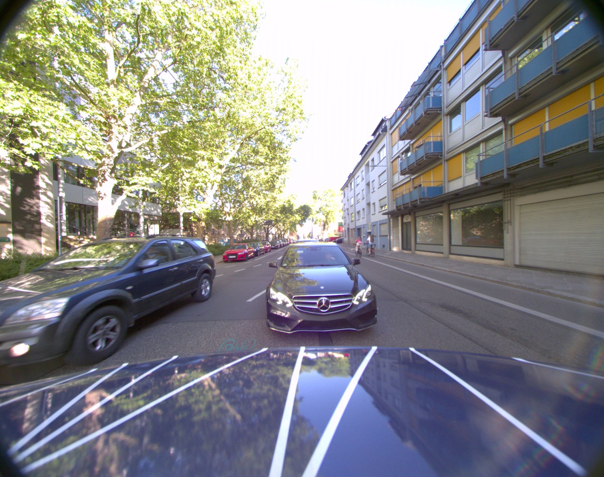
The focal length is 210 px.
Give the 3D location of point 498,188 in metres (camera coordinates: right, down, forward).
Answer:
(8.63, -2.30, 9.36)

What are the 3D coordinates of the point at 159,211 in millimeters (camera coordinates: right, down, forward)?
(-21214, -4331, 31236)

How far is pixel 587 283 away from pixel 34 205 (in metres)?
26.4

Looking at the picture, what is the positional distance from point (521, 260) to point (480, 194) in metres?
3.55

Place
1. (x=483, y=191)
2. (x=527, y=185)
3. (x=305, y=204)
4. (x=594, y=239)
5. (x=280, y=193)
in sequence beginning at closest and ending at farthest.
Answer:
(x=594, y=239) < (x=527, y=185) < (x=483, y=191) < (x=280, y=193) < (x=305, y=204)

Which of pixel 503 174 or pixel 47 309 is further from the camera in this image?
pixel 503 174

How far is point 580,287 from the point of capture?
6.06 meters

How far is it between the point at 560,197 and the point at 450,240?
5.77 meters

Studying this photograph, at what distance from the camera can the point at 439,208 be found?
1378 cm

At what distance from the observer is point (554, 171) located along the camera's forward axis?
6.74 m

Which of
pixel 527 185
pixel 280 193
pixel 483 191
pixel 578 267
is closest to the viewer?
pixel 578 267

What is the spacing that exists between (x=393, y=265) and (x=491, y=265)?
14.6ft

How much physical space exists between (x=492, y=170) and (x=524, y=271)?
4.22m

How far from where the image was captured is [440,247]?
13837mm

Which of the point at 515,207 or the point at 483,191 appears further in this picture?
the point at 483,191

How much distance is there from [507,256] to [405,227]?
9531 millimetres

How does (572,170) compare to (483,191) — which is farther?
(483,191)

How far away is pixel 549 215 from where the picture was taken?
299 inches

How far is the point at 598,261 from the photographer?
20.8 feet

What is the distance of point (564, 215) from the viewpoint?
7164 mm

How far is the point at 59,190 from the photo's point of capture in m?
15.4

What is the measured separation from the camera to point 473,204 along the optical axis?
11.0m

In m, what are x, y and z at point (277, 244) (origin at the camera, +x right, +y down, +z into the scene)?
(-4.29, 0.55, 35.84)
